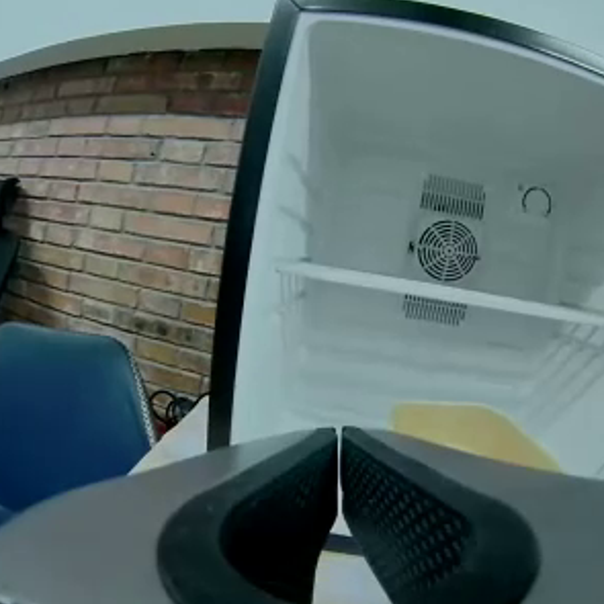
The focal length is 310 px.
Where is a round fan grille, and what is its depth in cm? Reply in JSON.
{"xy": [445, 250], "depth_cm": 40.4}
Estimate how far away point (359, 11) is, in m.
0.193
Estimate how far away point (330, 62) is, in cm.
23.2
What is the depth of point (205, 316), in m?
0.676
